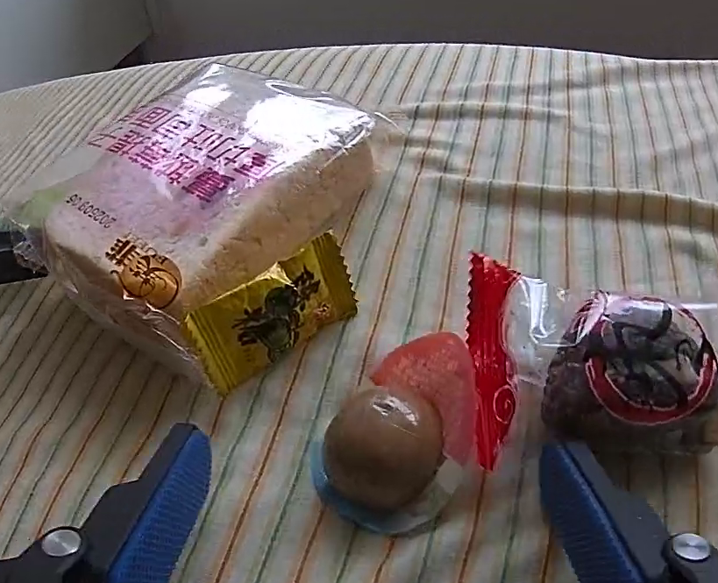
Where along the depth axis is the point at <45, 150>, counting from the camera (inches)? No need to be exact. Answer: 10 inches
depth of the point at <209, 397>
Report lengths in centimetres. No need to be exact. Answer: 15 centimetres
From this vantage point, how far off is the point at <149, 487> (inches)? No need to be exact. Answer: 3 inches
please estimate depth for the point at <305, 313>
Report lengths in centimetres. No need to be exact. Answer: 15 centimetres
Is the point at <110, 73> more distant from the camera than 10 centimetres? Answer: yes
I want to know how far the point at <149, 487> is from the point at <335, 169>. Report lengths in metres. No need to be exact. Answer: 0.11 metres
